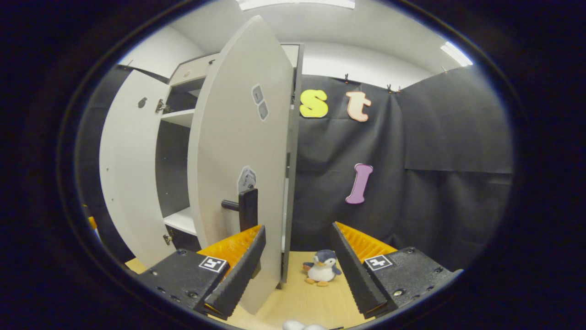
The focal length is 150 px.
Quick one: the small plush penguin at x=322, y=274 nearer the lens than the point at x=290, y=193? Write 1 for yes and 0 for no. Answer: 0
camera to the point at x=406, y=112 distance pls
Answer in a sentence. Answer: I'd say 74.2 cm.
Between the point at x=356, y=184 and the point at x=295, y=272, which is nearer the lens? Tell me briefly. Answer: Should be the point at x=295, y=272.
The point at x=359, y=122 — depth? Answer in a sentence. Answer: It's roughly 86.5 cm from the lens.
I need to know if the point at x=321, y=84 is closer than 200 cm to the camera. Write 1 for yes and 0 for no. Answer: 1
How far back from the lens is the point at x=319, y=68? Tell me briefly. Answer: About 87.8 cm.
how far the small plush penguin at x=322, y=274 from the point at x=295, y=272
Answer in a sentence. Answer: My estimate is 18.9 cm.
